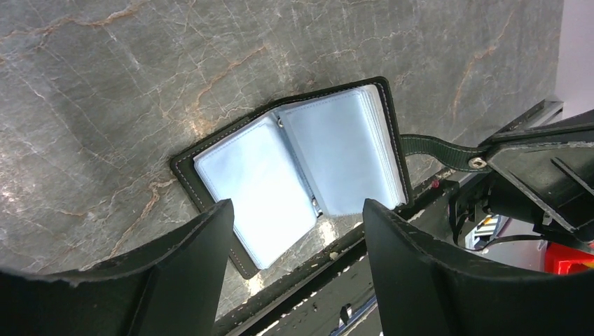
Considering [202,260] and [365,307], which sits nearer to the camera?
[202,260]

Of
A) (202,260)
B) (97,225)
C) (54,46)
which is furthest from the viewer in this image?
(97,225)

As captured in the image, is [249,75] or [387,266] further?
[249,75]

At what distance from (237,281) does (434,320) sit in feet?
0.585

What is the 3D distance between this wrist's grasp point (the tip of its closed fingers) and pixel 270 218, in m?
0.071

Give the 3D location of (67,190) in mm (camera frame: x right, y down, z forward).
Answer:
(-119, 11, 153)

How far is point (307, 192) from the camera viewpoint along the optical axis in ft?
0.757

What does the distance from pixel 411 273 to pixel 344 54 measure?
7.78 inches

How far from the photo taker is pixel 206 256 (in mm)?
106

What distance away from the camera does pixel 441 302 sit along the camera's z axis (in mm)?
68

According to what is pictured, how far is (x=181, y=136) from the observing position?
0.181 metres

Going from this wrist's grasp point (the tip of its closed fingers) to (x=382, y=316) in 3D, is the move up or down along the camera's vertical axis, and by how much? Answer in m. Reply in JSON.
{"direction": "down", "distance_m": 0.039}

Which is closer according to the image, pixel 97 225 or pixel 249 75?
pixel 97 225

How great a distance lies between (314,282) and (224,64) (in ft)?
0.663

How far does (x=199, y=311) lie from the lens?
0.323 ft

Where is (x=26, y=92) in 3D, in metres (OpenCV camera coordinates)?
(-0.126, -0.035, 0.137)

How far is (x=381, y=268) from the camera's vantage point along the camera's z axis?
116mm

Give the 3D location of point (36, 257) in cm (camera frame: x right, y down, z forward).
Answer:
(-13.4, 4.4, 15.1)

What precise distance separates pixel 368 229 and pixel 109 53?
156 millimetres

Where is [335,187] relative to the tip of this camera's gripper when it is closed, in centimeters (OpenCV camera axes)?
(2.6, -0.5, 7.1)

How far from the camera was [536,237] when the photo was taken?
0.379 m

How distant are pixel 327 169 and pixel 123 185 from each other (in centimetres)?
12.7

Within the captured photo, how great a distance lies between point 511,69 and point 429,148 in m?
0.341

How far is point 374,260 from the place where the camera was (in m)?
0.128

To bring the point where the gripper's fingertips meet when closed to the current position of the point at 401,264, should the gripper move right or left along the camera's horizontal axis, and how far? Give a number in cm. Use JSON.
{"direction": "right", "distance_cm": 3.3}

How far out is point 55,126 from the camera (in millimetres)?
146

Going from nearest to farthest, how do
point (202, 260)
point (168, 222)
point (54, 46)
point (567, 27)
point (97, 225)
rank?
1. point (202, 260)
2. point (54, 46)
3. point (97, 225)
4. point (168, 222)
5. point (567, 27)
